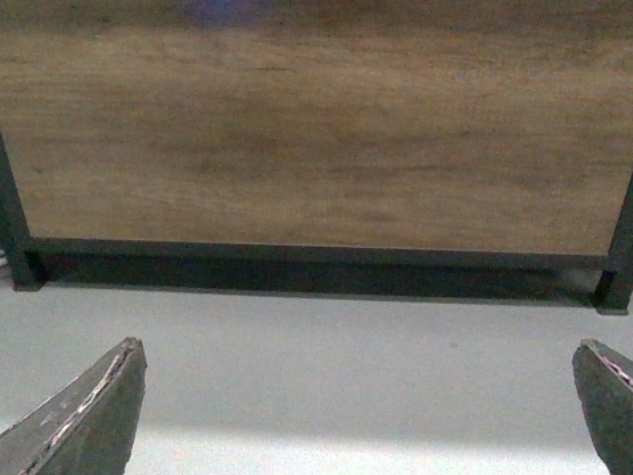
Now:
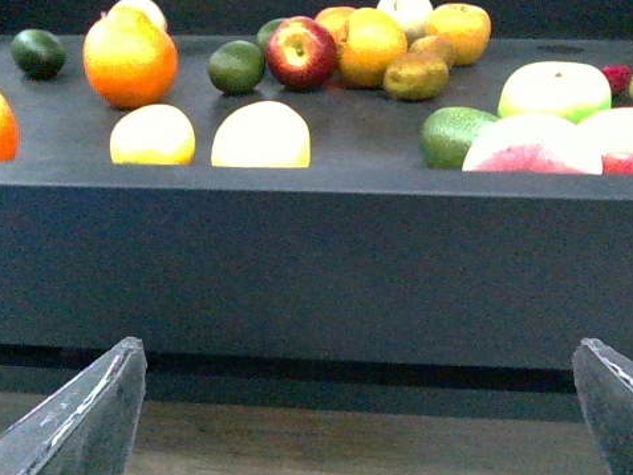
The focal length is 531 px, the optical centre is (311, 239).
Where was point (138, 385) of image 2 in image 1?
on the gripper
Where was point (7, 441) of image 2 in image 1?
on the gripper
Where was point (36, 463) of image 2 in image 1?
on the gripper
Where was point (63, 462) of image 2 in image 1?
on the gripper
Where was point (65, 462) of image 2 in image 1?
on the gripper
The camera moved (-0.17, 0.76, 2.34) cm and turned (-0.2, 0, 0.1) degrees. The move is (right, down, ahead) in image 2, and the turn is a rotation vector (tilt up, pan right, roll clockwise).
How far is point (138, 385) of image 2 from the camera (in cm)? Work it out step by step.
In image 1: it moves with the camera, so can't triangulate
Estimated depth ≈ 9.9 cm
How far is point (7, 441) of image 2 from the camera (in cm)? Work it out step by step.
In image 1: it moves with the camera, so can't triangulate
Estimated depth ≈ 7.0 cm
